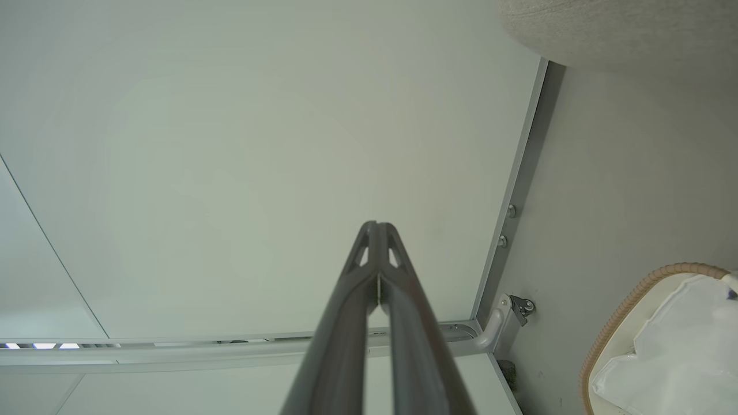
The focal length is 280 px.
Input: Calculate the distance from the surface at [70, 226] to the surface at [213, 339]. Report lengths in inches.
Output: 19.1in
Input: From the camera's point of view, is the surface at [106, 219] or the surface at [213, 339] farther away?
Output: The surface at [213, 339]
Input: How far is the surface at [70, 226] from where the picture was taken (inches)?
Output: 24.8in
Input: Report the depth difference of the surface at [216, 334] with respect to the surface at [595, 127]. Report lengths in inches.
Output: 12.6in
Input: I'm wondering how far the surface at [425, 165] is from the surface at [595, 127]. Report lengths in inches.
Output: 13.2in
Input: What distance is the surface at [425, 165] from the camera at (inches)?
Output: 26.0in
Input: Could you tell me how far apart the surface at [179, 61] and the surface at [216, 334] really are (inches)?
Output: 29.6in
